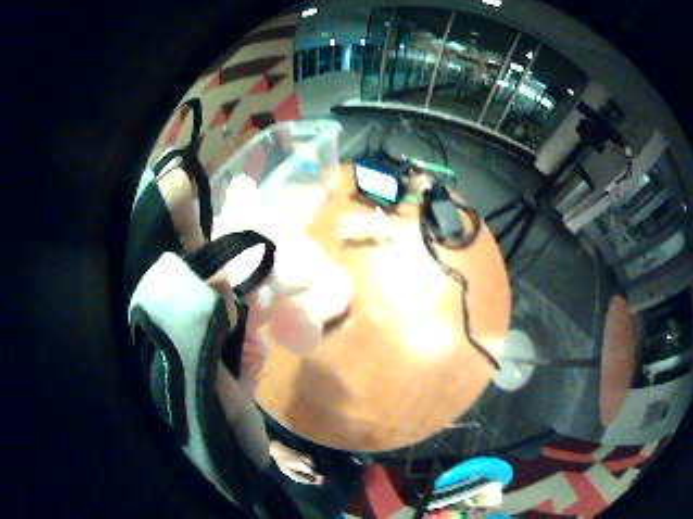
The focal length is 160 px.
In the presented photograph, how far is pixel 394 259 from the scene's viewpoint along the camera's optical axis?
0.346 m

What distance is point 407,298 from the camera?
0.302m

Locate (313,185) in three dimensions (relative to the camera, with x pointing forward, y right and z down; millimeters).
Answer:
(373, -82, -171)

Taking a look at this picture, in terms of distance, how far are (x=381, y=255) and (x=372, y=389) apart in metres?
0.274

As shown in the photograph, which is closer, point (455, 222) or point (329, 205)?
point (455, 222)

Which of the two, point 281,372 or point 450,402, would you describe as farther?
point 281,372

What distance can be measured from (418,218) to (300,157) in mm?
300

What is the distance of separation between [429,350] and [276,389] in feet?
1.050

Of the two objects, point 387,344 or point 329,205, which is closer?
point 387,344

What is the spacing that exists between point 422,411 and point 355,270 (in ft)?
1.037

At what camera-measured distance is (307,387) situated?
26.7 cm

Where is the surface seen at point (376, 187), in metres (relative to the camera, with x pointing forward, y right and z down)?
(0.383, 0.068, -0.178)

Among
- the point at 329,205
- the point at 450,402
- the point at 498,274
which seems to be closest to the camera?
the point at 450,402

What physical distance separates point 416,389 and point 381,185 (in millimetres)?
441

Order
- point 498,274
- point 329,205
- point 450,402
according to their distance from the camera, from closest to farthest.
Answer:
1. point 450,402
2. point 498,274
3. point 329,205

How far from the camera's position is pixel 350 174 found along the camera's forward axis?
1.639 ft

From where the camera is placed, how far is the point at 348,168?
518mm

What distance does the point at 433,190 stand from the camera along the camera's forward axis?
35.3cm

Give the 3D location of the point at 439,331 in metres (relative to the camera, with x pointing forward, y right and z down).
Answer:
(0.259, 0.170, 0.138)

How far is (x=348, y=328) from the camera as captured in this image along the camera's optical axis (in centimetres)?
30.3

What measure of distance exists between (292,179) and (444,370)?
0.460m

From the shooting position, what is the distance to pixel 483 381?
18.9 centimetres

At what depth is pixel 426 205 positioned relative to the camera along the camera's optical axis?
35.8 cm
